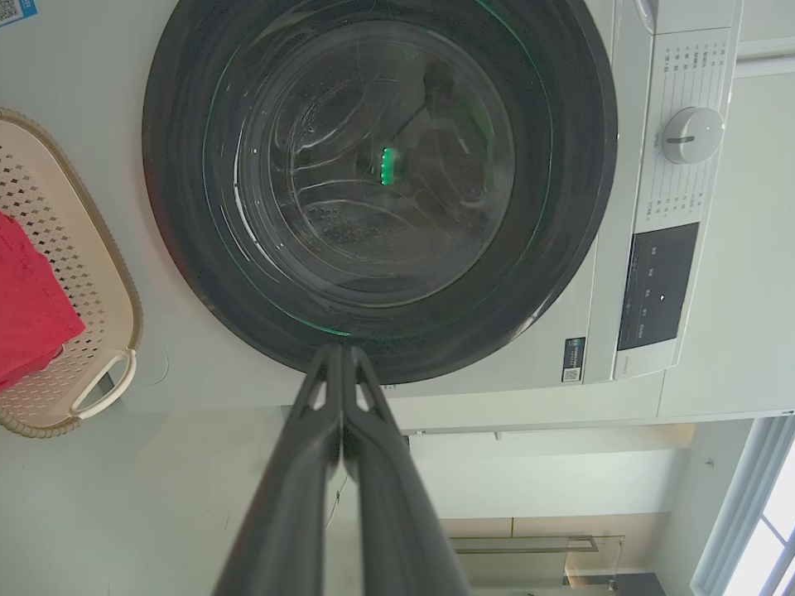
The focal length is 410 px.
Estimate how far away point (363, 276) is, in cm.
49.7
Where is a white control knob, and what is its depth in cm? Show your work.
Pixel: (694, 134)
Edges: (659, 135), (722, 135)
Size in the image = 722 − 659 = 63 px
Real size ≈ 6.2 cm
Distance = focal length × real size ÷ size in the image = 410 × 6.2 ÷ 63 = 40.3 cm
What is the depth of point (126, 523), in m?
0.631
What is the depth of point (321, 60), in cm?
40.9
